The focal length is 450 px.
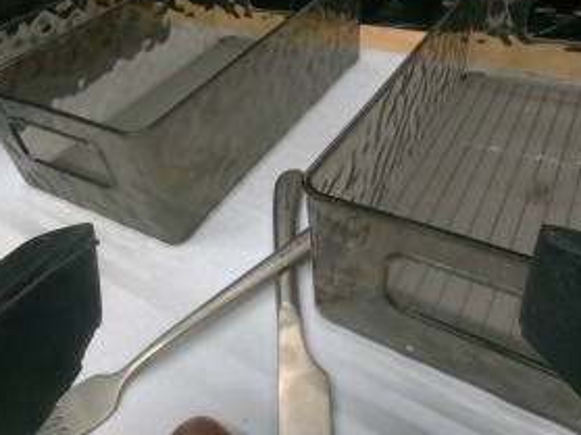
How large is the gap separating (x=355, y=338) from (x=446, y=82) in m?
0.201

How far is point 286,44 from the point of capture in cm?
28.5

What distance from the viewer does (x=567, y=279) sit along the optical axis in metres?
0.079

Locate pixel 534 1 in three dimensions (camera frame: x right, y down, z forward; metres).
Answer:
(0.164, -0.146, 0.314)

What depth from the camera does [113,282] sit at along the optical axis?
23.9cm

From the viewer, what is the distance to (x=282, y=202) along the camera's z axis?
0.267 metres

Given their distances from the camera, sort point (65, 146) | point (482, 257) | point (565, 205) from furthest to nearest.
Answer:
point (65, 146) > point (565, 205) > point (482, 257)

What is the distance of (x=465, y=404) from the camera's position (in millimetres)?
179

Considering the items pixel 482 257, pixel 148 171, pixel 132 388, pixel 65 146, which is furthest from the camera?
pixel 65 146

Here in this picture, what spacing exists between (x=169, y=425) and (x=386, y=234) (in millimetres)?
117

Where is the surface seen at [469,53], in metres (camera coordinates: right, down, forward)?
(0.135, -0.125, 0.351)

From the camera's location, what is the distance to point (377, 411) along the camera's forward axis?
0.180m

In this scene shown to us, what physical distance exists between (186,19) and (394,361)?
351mm

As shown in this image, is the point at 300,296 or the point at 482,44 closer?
the point at 300,296

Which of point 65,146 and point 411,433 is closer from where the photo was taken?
point 411,433

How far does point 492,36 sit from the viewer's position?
340mm

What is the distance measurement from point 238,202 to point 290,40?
0.109 m

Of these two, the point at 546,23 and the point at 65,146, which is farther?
the point at 546,23

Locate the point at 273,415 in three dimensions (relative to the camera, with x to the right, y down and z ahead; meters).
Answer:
(-0.007, 0.079, 0.181)

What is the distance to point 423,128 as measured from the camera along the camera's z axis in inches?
11.67

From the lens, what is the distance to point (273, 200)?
0.893 feet

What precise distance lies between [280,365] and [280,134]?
6.85 inches

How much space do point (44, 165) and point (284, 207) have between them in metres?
0.150
